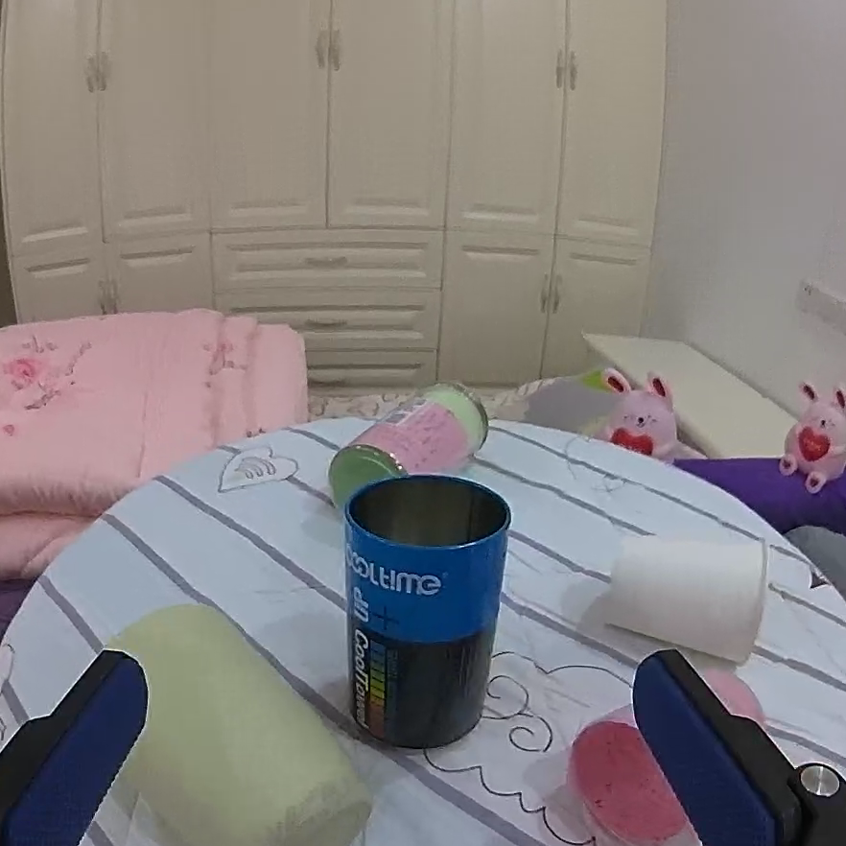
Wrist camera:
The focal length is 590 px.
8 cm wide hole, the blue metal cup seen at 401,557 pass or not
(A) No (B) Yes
B
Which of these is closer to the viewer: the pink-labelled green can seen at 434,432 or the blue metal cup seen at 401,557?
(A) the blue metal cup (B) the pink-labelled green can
A
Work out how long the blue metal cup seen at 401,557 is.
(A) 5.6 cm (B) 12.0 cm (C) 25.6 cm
B
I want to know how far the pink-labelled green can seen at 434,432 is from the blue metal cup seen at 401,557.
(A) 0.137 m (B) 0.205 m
B
